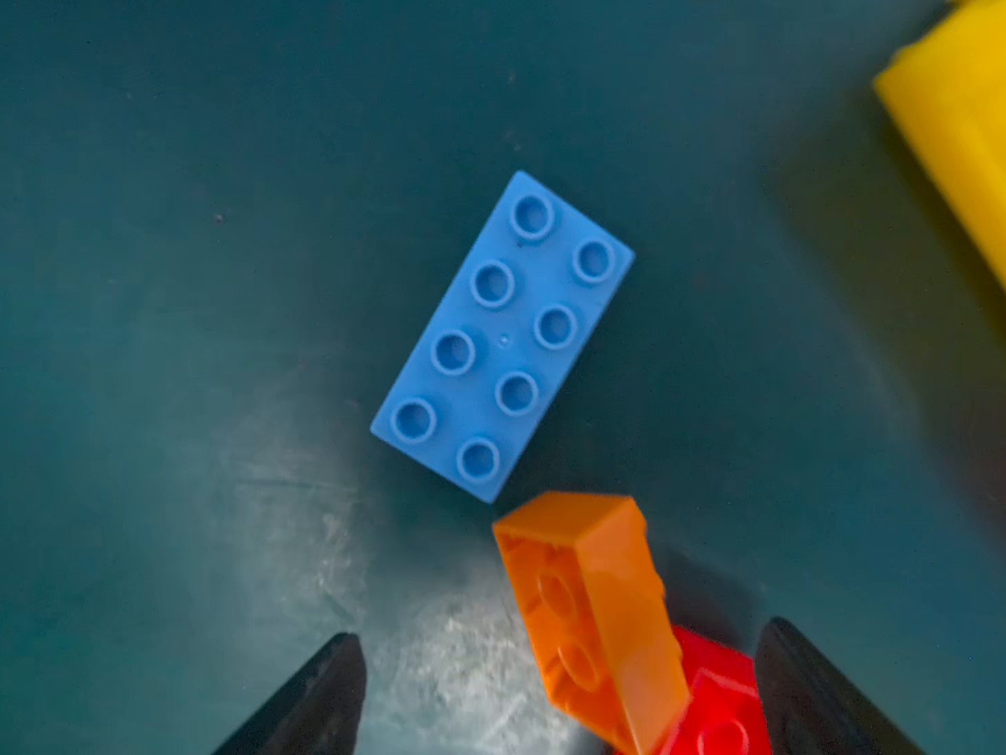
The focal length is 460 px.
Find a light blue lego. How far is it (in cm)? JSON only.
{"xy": [530, 291], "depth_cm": 10.7}
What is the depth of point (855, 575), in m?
0.141
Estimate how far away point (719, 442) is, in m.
0.133
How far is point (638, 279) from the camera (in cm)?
12.7
